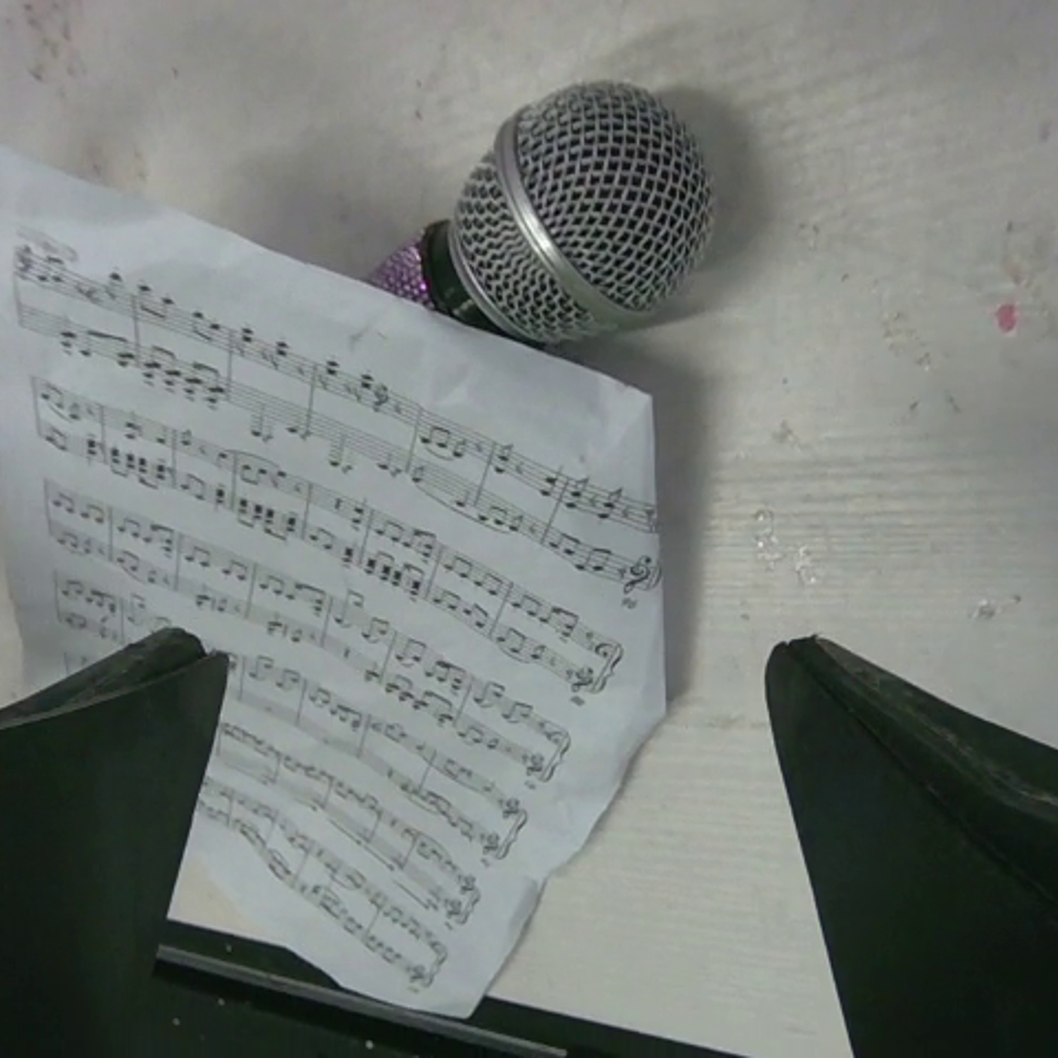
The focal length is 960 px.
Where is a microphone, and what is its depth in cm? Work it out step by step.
Pixel: (565, 247)
Opposite edges: (483, 327), (673, 112)
Size in the image = sqrt((673 - 483)^2 + (327 - 112)^2) = 287 px
Real size ≈ 5.8 cm
Depth = focal length * real size / size in the image = 960 * 5.8 / 287 = 19.4 cm
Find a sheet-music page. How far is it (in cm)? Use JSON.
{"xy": [318, 479], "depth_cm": 25.3}
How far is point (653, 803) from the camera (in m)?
0.28
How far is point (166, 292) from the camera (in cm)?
22.3
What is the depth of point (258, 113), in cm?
26.8
